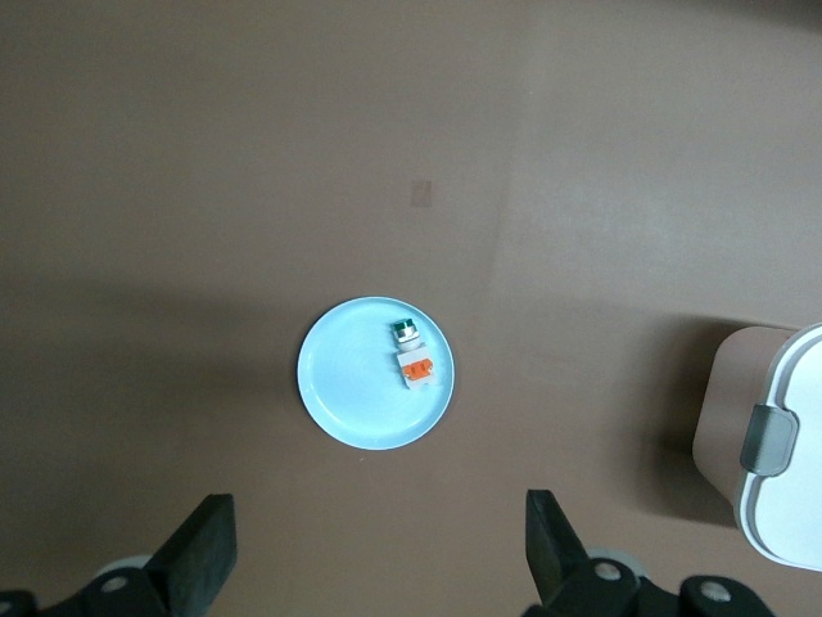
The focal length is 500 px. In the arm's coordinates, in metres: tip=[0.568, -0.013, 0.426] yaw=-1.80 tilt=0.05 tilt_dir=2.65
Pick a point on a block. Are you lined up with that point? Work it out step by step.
Block: pixel (414, 359)
Spot straight below the gripper: (412, 318)
Error right in the image ≈ 0.002 m
Error up in the image ≈ -0.044 m
Image right, in the arm's axes = (cos(yaw), sin(yaw)) = (cos(-1.80), sin(-1.80)) = (-0.227, -0.974)
Image up, in the arm's axes = (-sin(yaw), cos(yaw)) = (0.974, -0.227)
Move = error right × image right + error up × image up = 0.002 × (-0.227, -0.974) + (-0.044) × (0.974, -0.227) = (-0.043, 0.008) m
Target = tip + move = (0.568, -0.013) + (-0.043, 0.008) = (0.525, -0.005) m
Distance to move = √((-0.043)² + 0.008²) = 0.044 m
Lined up (within 0.02 m)? 0.044 ≥ 0.02, so no
